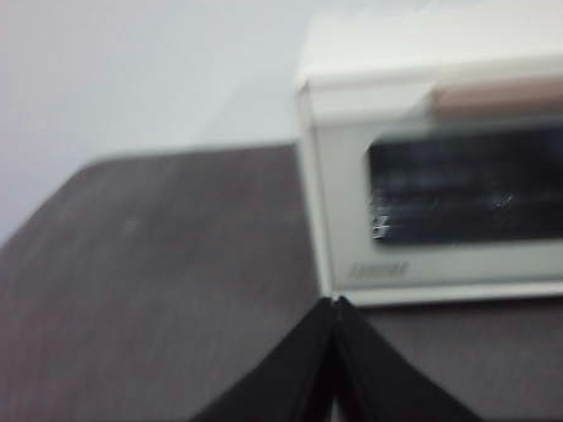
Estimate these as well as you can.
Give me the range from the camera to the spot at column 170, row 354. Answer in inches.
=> 16.7
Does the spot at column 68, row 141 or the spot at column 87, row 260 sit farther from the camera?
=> spot at column 68, row 141
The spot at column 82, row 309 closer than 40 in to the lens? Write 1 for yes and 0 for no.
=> 1
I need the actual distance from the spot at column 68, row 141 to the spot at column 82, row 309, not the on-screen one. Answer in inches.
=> 14.2
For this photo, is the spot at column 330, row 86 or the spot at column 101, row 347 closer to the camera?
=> spot at column 330, row 86
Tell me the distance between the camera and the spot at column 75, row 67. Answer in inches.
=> 28.7
